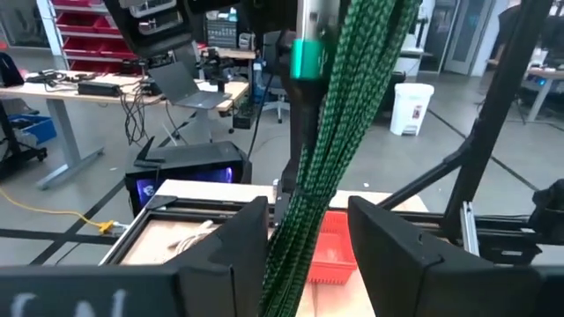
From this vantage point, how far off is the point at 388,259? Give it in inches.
The point at 388,259 sits about 2.9 inches away.
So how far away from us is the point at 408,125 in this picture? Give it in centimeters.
I'd say 373.2 centimeters.
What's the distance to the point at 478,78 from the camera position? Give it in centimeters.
Around 591.6 centimeters.
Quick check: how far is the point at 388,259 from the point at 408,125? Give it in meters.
I get 4.023 meters.
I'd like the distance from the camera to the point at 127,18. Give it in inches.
Its depth is about 5.1 inches.
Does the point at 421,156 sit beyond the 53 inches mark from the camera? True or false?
True
